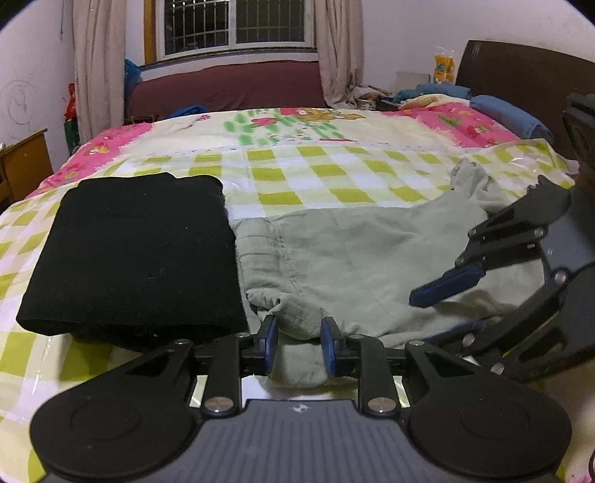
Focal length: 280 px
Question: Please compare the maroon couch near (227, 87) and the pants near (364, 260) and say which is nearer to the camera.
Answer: The pants.

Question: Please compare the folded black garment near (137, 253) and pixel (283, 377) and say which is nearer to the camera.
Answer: Pixel (283, 377).

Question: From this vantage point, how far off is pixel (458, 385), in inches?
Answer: 2.4 in.

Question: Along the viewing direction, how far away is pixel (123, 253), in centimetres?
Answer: 20.2 cm.

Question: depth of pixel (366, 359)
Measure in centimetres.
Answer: 8.4 cm.

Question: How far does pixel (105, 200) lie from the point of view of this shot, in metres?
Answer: 0.249 m.

